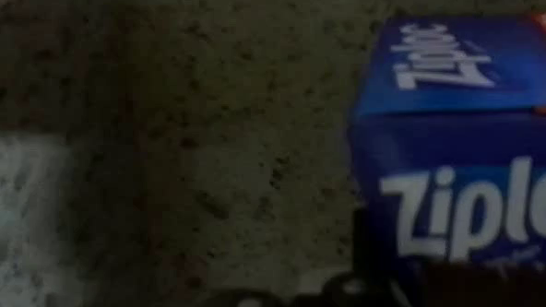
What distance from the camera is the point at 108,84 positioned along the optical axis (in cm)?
21.8

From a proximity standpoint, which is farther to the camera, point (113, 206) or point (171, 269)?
point (171, 269)

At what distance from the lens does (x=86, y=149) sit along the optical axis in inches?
8.40

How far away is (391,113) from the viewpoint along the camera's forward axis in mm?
126

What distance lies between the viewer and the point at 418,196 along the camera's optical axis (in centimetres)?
12.6

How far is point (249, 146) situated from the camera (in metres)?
0.23

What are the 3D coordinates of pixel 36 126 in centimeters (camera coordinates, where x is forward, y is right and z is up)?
(18.7, -6.1, 0.7)

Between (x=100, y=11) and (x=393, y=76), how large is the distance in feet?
0.34

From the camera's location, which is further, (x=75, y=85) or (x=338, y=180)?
(x=338, y=180)

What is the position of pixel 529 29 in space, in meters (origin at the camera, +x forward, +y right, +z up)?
(0.160, 0.063, 0.030)

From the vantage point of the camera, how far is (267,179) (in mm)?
238

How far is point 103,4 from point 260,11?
46 millimetres

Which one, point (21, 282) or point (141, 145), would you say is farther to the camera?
point (141, 145)

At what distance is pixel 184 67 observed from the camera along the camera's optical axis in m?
0.22

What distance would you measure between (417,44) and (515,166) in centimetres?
4.7

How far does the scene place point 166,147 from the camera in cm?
24.4

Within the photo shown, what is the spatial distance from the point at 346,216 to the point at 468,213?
0.366ft

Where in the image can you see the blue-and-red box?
[512,128]
